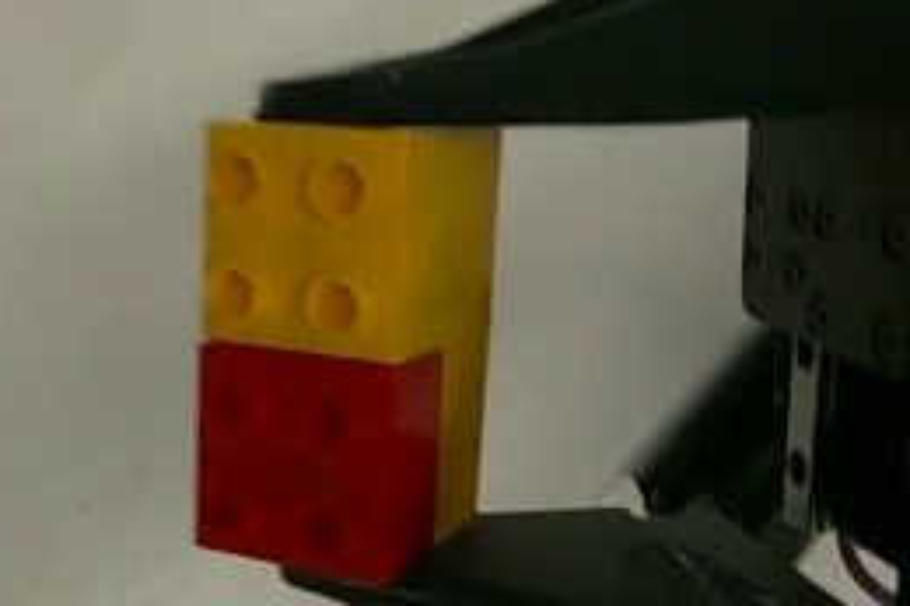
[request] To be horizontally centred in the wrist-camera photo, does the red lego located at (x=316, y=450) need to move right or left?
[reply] right
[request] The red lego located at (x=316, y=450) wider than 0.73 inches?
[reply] Yep.
